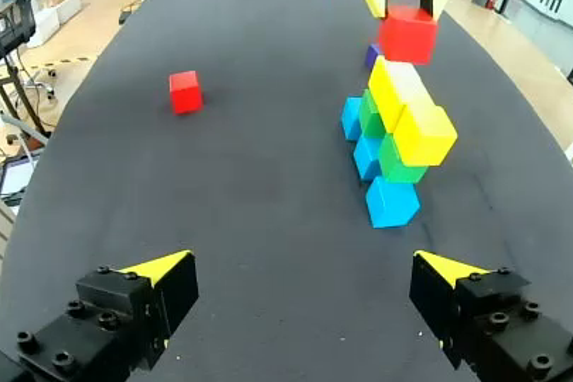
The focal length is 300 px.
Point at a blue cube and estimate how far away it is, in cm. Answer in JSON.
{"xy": [392, 203], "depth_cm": 21.3}
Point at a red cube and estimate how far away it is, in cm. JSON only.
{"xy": [184, 82], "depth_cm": 27.4}
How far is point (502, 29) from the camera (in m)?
2.971
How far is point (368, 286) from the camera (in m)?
0.196
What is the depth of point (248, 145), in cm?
27.0
